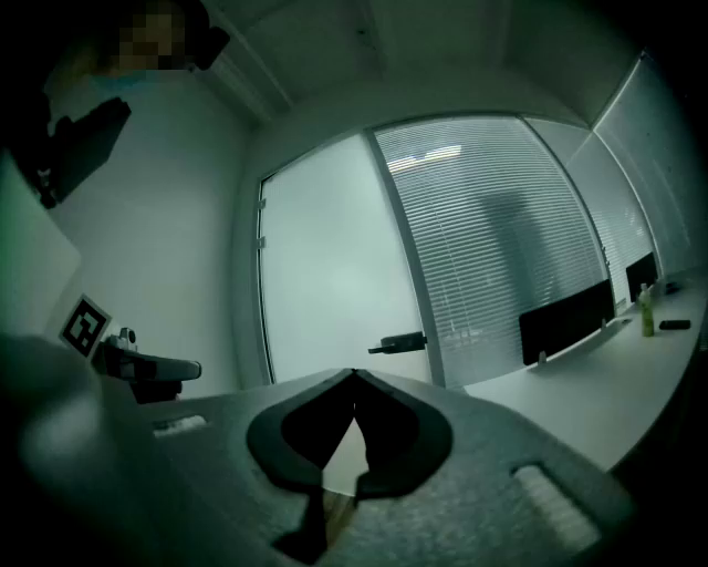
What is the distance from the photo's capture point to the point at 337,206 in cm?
88.8

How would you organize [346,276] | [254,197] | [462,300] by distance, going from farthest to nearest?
[254,197]
[346,276]
[462,300]

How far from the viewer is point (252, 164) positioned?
1.219m

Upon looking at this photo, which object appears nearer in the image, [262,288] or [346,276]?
[346,276]

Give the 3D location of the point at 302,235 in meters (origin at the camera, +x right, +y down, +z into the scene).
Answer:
(-0.310, -0.282, 0.933)

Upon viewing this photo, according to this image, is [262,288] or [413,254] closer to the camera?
[413,254]

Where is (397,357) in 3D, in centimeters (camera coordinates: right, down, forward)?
(18.9, 33.0, 69.8)

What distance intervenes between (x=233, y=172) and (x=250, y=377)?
170.5cm

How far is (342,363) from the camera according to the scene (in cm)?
76.4

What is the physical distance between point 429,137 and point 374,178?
19.15 inches

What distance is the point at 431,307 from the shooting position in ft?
2.198

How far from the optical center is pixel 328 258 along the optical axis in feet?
2.822

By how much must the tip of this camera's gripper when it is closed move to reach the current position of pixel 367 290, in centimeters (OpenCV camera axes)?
(6.5, -1.9, 67.0)

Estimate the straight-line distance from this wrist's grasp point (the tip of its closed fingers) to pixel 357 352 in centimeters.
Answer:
70.0

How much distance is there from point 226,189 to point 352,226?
1.190 m

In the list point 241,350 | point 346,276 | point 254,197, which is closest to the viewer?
point 346,276

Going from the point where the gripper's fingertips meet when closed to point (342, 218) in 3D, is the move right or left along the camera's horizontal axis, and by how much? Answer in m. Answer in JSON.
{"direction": "left", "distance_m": 0.064}

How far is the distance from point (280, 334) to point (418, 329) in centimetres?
74.5

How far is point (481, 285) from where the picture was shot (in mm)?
628

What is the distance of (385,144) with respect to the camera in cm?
87.3

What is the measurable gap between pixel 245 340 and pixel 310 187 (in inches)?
42.63

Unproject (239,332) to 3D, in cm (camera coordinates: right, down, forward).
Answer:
(-78.0, 33.3, 96.6)

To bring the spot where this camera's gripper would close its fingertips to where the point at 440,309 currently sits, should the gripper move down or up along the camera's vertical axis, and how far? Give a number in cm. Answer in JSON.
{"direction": "down", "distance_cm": 6.0}

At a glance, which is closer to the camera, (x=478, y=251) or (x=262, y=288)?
(x=478, y=251)

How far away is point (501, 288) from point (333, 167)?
1.154 m

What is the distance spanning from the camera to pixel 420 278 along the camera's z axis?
69.8cm

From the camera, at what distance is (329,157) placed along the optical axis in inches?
38.22
